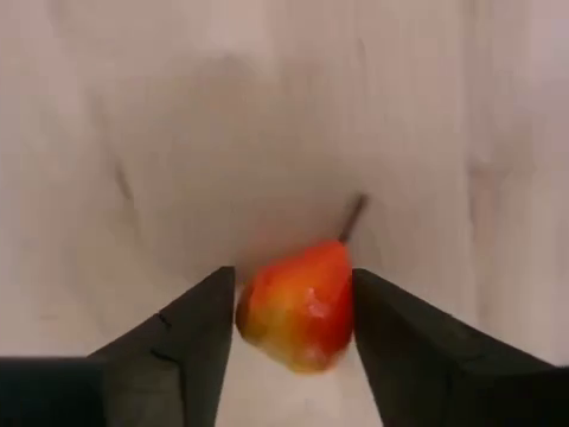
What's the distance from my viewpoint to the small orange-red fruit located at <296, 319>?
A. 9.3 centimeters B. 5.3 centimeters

A

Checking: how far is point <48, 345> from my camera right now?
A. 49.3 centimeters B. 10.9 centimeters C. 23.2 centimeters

B

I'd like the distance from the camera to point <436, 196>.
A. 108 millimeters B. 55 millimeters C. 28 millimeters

A

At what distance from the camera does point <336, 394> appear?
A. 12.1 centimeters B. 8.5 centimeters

A

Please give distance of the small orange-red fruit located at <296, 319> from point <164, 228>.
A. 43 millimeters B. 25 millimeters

A

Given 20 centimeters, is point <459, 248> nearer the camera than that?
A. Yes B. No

A

